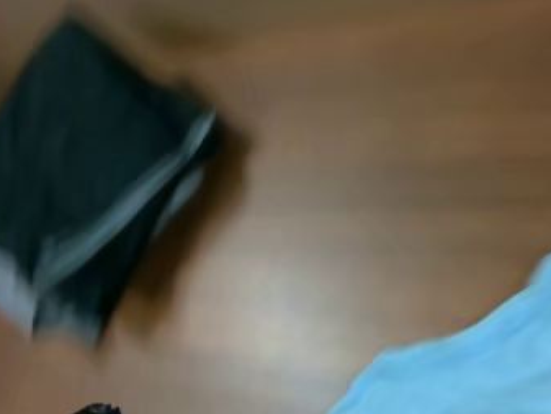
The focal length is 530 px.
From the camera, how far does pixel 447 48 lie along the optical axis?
512 millimetres

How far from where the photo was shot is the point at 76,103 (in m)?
0.575

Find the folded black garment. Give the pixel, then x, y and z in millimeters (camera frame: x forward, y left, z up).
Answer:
(84,190), at (545, 183, 15)

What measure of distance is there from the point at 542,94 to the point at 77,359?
1.742 feet

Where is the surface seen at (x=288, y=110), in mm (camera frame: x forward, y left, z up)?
(588, -17, 104)

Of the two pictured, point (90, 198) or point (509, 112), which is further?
point (90, 198)

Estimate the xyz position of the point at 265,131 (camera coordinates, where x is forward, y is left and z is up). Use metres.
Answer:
(0.593, 0.008, 0.082)

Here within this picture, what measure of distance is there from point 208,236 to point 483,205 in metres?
0.283

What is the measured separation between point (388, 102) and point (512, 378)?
28.7cm

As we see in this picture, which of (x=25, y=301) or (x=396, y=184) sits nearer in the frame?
(x=396, y=184)

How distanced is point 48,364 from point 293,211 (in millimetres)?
326

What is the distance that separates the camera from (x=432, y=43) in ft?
1.723

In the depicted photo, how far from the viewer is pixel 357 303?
44.0 centimetres

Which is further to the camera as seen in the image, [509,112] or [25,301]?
[25,301]

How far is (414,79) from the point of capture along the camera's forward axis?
51.6cm

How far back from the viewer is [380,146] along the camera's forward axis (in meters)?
0.501

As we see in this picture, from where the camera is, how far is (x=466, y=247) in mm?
411

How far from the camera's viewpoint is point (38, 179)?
21.98 inches
